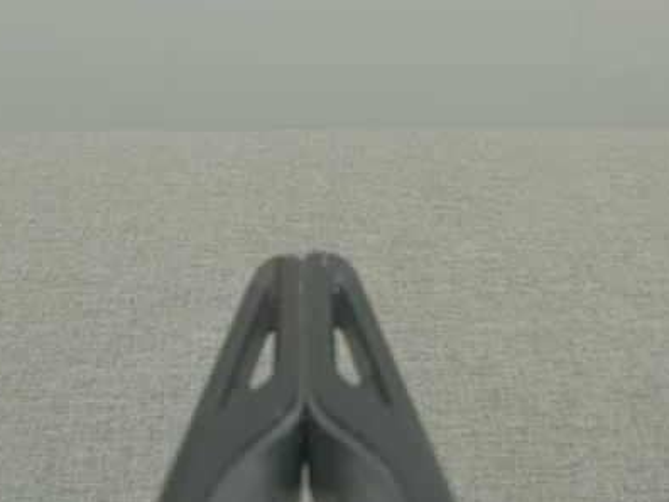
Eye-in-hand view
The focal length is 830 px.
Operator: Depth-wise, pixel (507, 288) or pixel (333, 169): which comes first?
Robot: Pixel (507, 288)
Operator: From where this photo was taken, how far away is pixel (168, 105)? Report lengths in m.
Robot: Approx. 0.697 meters
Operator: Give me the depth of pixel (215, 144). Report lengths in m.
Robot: Approx. 0.444 meters
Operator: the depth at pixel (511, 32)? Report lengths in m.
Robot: Approx. 0.657 meters
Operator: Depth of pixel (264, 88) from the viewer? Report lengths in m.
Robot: Approx. 0.686 meters
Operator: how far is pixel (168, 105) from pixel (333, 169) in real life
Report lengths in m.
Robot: Approx. 0.327 meters
